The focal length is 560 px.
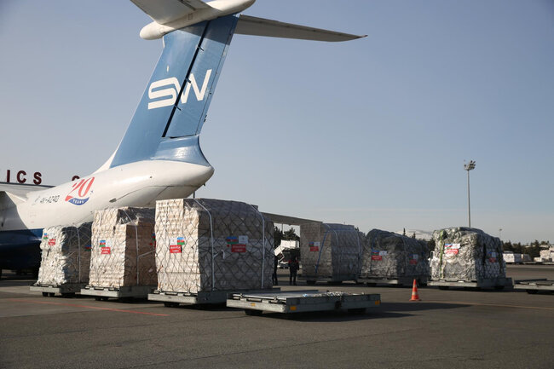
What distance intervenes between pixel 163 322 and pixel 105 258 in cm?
546

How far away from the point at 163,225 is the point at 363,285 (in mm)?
13390

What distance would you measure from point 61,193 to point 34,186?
1693cm

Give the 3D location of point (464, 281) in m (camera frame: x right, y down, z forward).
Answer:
(7.03, 3.63, 20.95)

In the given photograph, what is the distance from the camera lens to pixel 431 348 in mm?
7773

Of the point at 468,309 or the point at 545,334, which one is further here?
the point at 468,309

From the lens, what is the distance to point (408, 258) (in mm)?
23422

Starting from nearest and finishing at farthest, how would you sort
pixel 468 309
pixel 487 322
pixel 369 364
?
pixel 369 364, pixel 487 322, pixel 468 309

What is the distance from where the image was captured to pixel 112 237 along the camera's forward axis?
49.9 ft

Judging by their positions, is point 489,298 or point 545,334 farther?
point 489,298

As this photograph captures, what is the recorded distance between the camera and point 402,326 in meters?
10.0

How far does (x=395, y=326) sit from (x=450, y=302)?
20.7 feet

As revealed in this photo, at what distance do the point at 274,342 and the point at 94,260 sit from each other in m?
8.99

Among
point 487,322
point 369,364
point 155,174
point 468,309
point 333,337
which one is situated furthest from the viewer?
point 155,174

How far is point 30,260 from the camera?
2717 centimetres

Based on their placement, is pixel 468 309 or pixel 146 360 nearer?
pixel 146 360

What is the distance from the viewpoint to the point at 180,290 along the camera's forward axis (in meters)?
13.1

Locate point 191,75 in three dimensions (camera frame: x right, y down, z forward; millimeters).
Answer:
(-2985, -3802, 19531)

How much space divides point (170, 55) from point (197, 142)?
3751mm

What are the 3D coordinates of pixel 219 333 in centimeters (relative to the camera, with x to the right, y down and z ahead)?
(-94, 244, 919)

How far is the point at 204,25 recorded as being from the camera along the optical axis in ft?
63.7

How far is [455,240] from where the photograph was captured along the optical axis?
2139 cm

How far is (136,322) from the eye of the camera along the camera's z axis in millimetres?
10609
